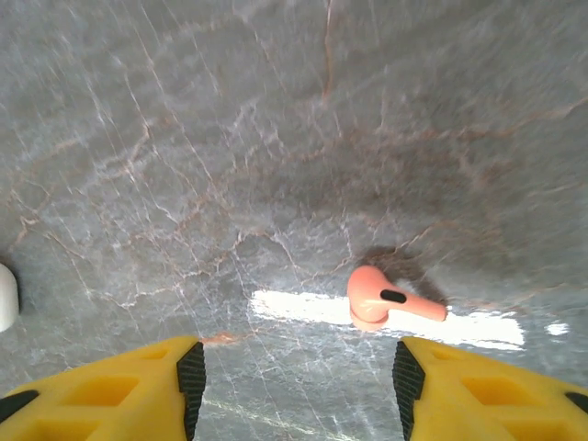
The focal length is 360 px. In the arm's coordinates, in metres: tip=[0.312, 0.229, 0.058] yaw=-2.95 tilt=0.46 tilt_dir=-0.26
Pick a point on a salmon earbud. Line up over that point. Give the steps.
Salmon earbud: at (390, 299)
Spot straight below the gripper: (345, 286)
Gap right in the picture ≈ 0.018 m
Gap up in the picture ≈ 0.006 m (as if seen from straight overhead; perspective puts the point's pixel below the landing spot)
Picture right, in the arm's axes = (cos(yaw), sin(yaw)) = (cos(-2.95), sin(-2.95)) = (-0.982, -0.190)
Picture up, in the arm's axes = (-sin(yaw), cos(yaw)) = (0.190, -0.982)
Move = gap right × picture right + gap up × picture up = 0.018 × (-0.982, -0.190) + 0.006 × (0.190, -0.982) = (-0.017, -0.009) m
New position = tip + move = (0.312, 0.229) + (-0.017, -0.009) = (0.295, 0.220) m
Length of the move = √((-0.017)² + (-0.009)²) = 0.019 m
Lined up to begin with (within 0.02 m)? 0.019 < 0.02, so yes
